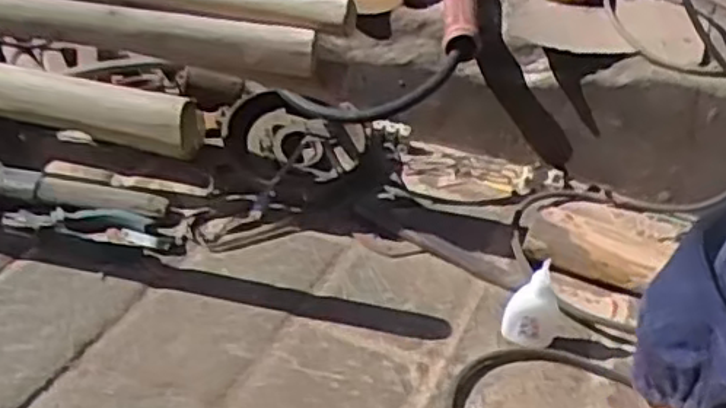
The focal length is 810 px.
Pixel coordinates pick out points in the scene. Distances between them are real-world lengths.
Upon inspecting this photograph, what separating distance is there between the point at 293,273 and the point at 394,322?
108 mm

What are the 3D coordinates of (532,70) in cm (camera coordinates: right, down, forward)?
(18.5, -14.5, 88.2)

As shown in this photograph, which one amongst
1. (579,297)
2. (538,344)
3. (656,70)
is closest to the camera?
(538,344)

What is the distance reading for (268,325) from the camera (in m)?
0.685

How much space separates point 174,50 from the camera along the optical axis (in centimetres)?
72.6

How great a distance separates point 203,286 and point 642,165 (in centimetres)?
47.2

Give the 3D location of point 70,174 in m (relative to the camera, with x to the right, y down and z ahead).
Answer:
(-0.307, -0.031, 0.879)

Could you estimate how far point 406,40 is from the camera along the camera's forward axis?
36.40 inches

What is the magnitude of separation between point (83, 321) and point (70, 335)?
20mm

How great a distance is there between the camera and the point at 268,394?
0.621m

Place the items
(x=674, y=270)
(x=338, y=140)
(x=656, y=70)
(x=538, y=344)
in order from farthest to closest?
(x=338, y=140)
(x=656, y=70)
(x=538, y=344)
(x=674, y=270)

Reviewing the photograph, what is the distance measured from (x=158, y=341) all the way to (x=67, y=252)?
148mm

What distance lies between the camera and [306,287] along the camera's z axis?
28.69 inches

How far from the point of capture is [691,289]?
32.0cm

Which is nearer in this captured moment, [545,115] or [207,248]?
[207,248]

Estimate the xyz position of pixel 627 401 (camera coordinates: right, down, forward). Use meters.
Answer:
(0.212, 0.158, 0.634)

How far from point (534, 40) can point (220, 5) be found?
1.100 feet

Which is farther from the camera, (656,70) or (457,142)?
(457,142)

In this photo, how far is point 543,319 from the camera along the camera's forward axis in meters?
0.664

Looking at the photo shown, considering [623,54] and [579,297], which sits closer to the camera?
[579,297]

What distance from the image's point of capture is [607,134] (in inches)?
33.48

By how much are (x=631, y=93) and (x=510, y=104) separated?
13.2 cm

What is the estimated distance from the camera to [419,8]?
3.053ft
